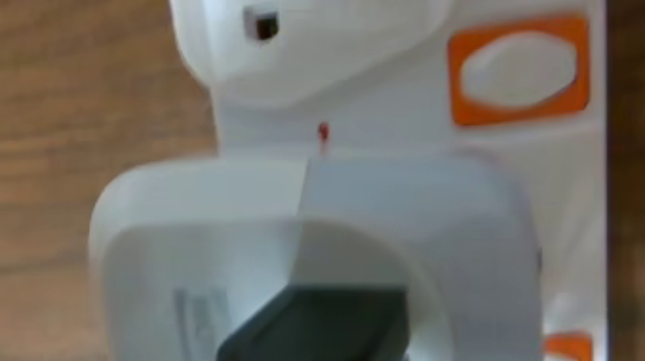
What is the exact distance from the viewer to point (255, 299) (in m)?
0.08

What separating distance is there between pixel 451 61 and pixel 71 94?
0.10m

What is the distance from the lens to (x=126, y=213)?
8.8 centimetres

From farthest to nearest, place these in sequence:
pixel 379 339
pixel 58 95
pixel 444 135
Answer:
pixel 58 95, pixel 444 135, pixel 379 339

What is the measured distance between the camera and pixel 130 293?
0.290ft

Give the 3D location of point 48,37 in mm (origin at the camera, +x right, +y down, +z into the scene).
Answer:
(-68, -36, 148)

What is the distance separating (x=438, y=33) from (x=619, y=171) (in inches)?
1.95

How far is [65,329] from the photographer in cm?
16.6

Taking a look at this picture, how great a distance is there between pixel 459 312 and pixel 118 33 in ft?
0.35

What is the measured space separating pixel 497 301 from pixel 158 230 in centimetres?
4.5

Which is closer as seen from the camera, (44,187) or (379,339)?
(379,339)

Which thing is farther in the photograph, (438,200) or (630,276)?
(630,276)

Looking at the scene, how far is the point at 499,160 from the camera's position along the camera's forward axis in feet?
0.35

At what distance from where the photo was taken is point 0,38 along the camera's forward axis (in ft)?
0.50

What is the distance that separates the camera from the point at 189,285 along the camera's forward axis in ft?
0.28

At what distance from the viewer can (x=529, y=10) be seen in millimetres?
101

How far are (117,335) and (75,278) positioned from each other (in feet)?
0.26

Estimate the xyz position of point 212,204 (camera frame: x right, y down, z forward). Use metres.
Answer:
(-0.015, 0.003, 0.084)

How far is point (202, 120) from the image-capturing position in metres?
0.14

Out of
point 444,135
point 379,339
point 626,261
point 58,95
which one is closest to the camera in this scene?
point 379,339

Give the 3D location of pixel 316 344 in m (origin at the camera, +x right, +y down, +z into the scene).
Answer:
(-0.001, 0.017, 0.061)

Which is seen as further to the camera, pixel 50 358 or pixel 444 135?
pixel 50 358

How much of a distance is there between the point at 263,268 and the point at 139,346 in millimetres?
26
